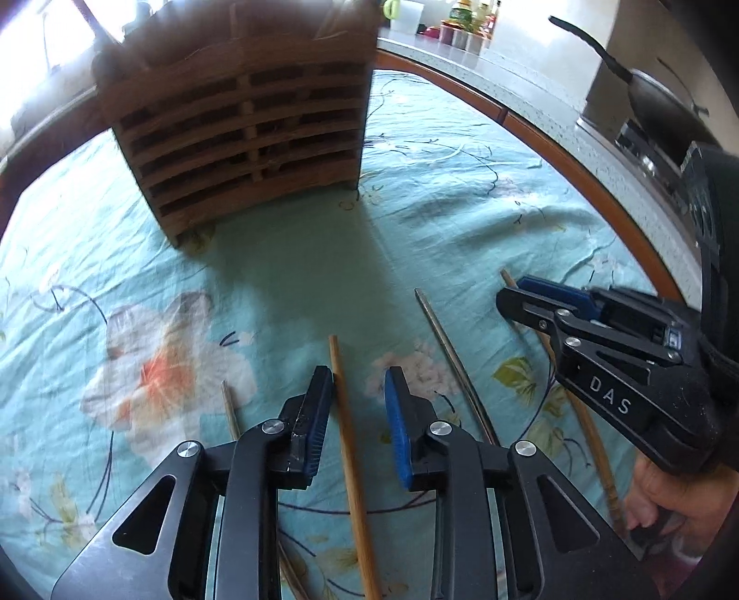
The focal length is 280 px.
depth at the point at [354, 141]: 0.162 meters
depth at the point at [164, 369]: 0.117 meters
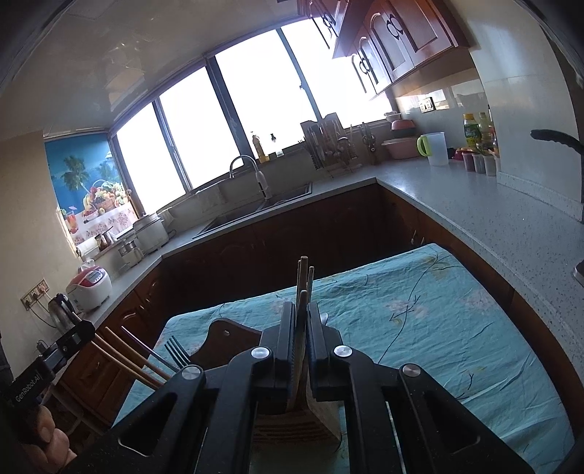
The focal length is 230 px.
depth at the point at [328, 152]: 1.328 meters
depth at the point at [105, 223]: 1.466 meters
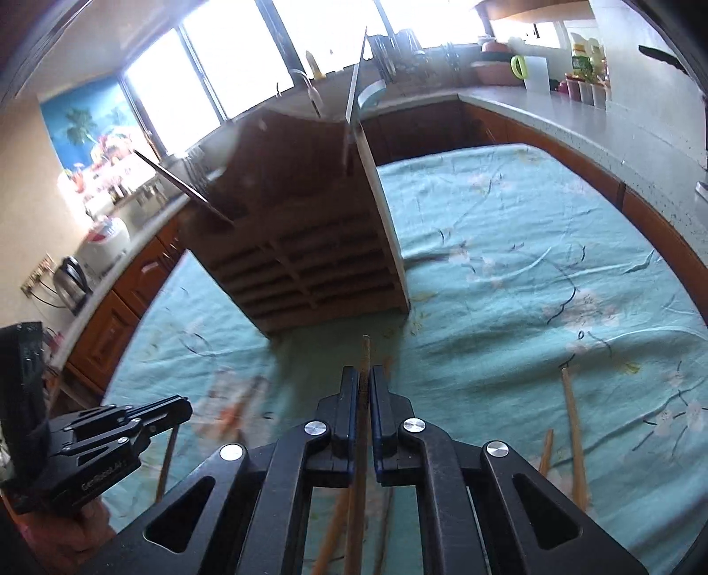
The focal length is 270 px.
depth at the point at [390, 103]: 0.933 meters
depth at the point at [376, 343]: 0.205 meters
